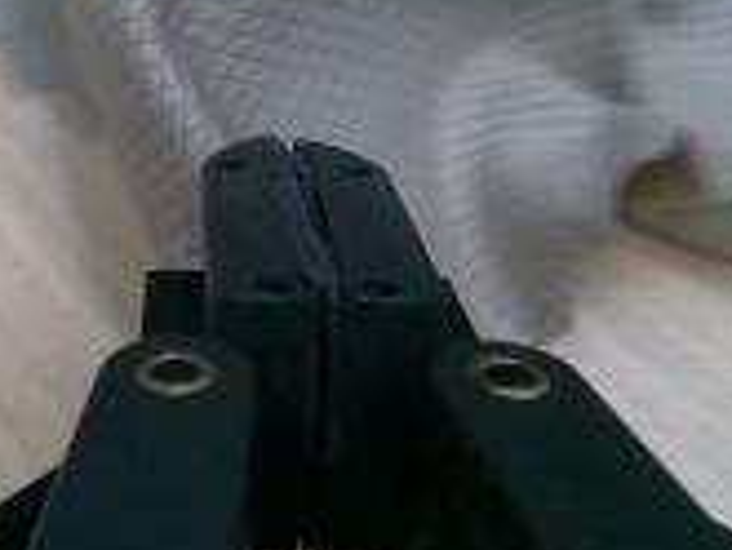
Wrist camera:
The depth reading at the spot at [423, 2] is 14.6 cm.
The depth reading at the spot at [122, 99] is 12.2 cm.
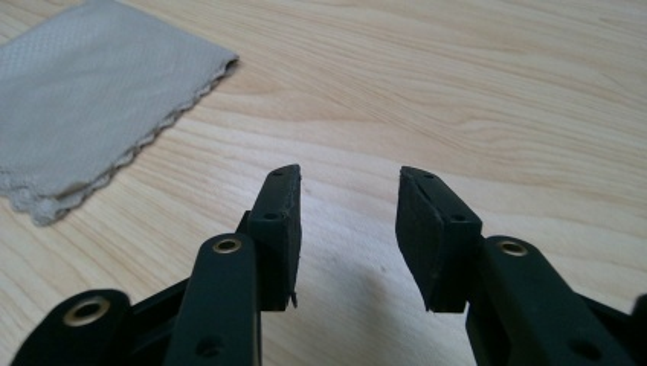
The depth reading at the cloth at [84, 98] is 18.0 cm.
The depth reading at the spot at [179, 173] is 15.3 cm.
